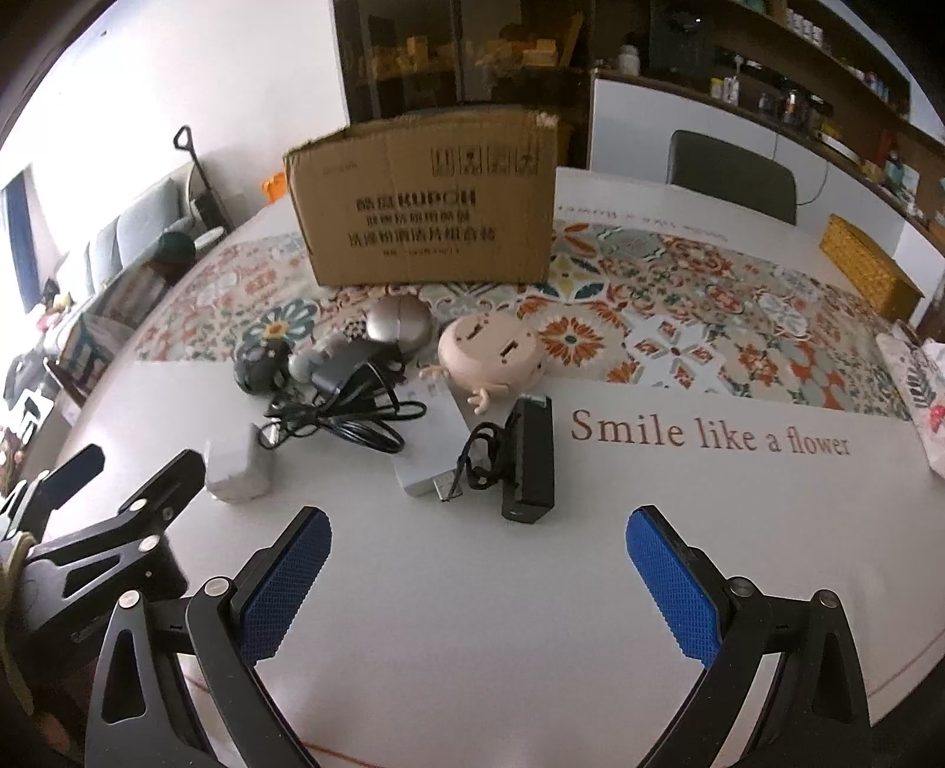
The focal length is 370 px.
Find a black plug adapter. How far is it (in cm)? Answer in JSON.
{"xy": [530, 433], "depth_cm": 19.4}
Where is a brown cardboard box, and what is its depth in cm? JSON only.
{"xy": [447, 195], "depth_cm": 26.0}
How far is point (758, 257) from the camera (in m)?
0.395
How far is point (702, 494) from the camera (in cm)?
19.2
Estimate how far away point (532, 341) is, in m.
0.234
